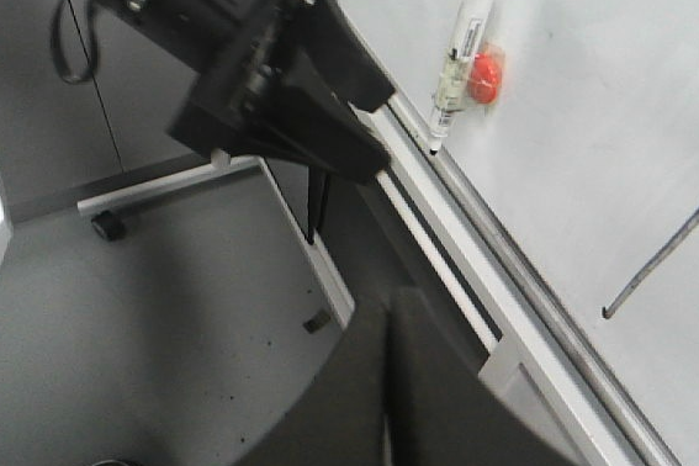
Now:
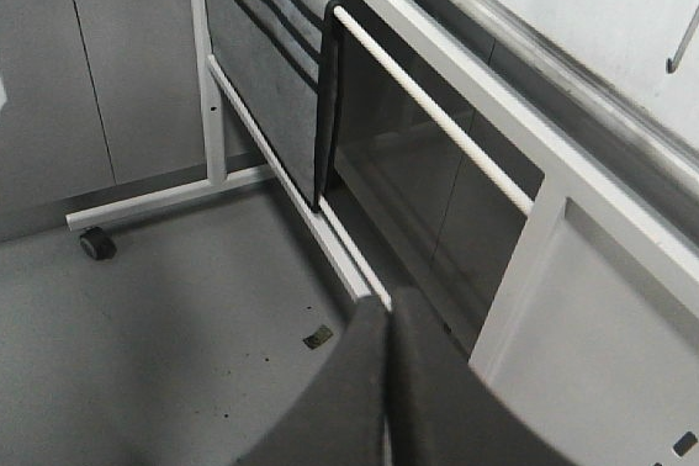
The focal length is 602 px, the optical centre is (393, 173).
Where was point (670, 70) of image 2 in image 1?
[605, 316]
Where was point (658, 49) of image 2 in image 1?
[597, 295]
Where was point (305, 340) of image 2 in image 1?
[304, 325]
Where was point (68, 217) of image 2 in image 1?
[79, 204]
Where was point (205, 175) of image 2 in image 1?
[208, 160]
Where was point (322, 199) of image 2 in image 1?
[316, 234]
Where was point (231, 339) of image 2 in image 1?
[235, 322]
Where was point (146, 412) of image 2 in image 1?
[157, 393]
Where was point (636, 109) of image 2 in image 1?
[578, 328]
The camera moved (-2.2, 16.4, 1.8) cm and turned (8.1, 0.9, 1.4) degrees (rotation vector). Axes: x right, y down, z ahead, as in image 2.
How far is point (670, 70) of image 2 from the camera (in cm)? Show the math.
Same point in image 1: (605, 316)
Lens distortion: small
Corrected for the turn = (605, 316) rotated by (-8.1, -0.9, -1.4) degrees = (608, 403)
Shift in y = 403 - 70 = 333 px
Pixels from centre = 403 - 173 = 230 px
Depth = (focal length * move down - pixels from centre * move ahead) / shift = (602 * 16.4 - 230 * 1.8) / 333 = (9872.8 - 414) / 333 = 9458.8 / 333 = 28.4 cm
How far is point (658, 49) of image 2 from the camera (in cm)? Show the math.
Same point in image 1: (597, 295)
Lens distortion: small
Corrected for the turn = (597, 295) rotated by (-8.1, -0.9, -1.4) degrees = (598, 381)
Shift in y = 381 - 49 = 332 px
Pixels from centre = 381 - 173 = 208 px
Depth = (focal length * move down - pixels from centre * move ahead) / shift = (602 * 16.4 - 208 * 1.8) / 332 = (9872.8 - 374.4) / 332 = 9498.4 / 332 = 28.6 cm
